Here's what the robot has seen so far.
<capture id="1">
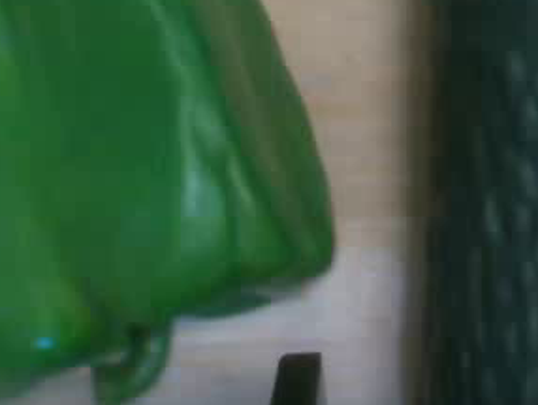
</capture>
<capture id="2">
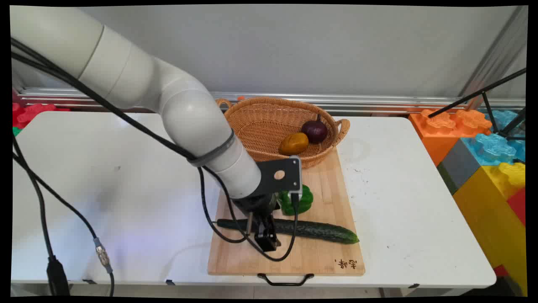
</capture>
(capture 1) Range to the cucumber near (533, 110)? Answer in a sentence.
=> The camera is separated from the cucumber near (533, 110) by 19.5 cm.
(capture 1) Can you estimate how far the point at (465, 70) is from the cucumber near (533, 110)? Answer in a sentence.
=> The vector from the cucumber near (533, 110) to the point at (465, 70) has a length of 1.5 cm.
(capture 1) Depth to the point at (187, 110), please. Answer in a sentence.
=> Looking through the camera, the point at (187, 110) is about 18.5 cm away.
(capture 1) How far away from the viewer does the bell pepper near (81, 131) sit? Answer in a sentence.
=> The depth at the bell pepper near (81, 131) is 19.2 cm.
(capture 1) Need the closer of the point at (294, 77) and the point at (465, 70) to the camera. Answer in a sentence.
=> Depth-wise, of the point at (294, 77) and the point at (465, 70), the nearer is the point at (465, 70).
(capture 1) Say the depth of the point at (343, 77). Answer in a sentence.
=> The point at (343, 77) appears at a camera distance of 23.7 cm.
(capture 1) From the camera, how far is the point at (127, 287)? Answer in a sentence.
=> The estimated depth of the point at (127, 287) from the camera is 19.0 cm.
